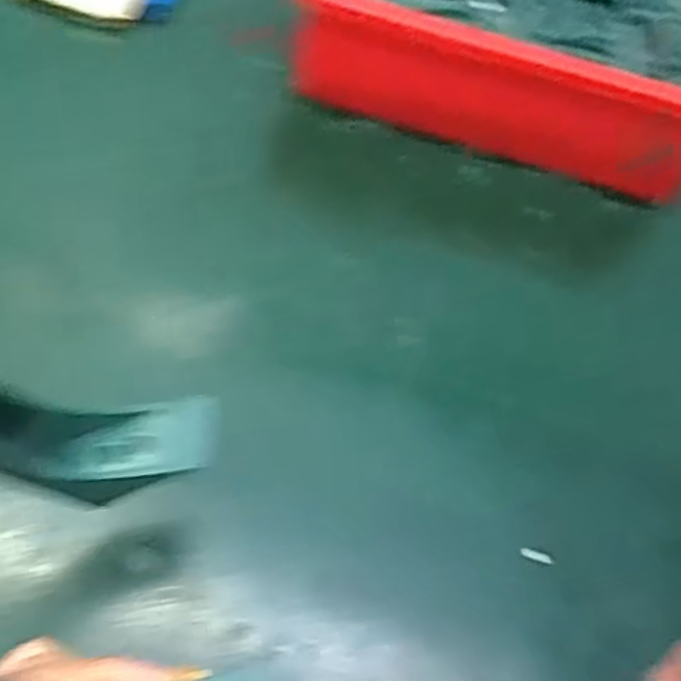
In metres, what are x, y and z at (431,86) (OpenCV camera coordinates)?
(0.046, -0.137, 0.481)

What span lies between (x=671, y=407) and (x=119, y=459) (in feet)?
1.082

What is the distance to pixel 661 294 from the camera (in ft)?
1.652

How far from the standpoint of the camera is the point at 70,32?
49.8 cm

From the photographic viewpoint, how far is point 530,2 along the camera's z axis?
1.746 ft

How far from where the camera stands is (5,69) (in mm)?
488

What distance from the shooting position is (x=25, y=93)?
0.493 meters

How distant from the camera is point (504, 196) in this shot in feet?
1.631

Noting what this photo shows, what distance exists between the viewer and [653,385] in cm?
48.8

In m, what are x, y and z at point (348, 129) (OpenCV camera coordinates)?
(0.001, -0.122, 0.503)

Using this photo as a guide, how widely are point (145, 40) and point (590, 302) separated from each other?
0.306m

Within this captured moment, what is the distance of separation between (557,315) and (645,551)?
0.139 meters

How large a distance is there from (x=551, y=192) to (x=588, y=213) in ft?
0.080

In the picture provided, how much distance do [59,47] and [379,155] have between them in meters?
0.205

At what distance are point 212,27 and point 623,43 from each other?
0.237 metres

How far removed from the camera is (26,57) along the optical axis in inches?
19.35

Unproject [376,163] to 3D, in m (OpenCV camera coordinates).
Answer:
(0.018, -0.102, 0.504)

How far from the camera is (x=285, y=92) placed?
19.90 inches
